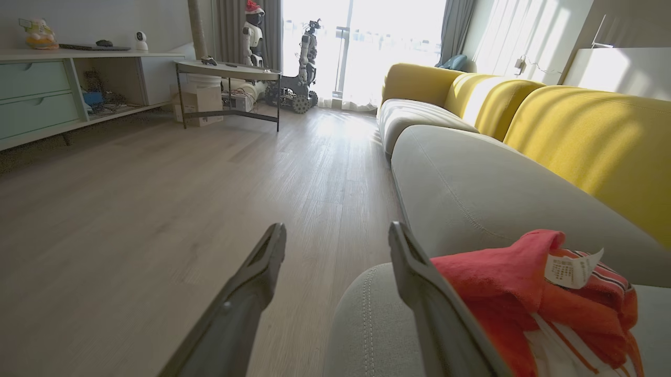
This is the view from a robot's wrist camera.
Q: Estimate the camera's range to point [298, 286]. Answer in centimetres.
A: 80.1 cm
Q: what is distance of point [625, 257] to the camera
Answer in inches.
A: 21.2 in
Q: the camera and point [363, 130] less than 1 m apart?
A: Nope
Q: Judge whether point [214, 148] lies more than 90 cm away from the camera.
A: Yep
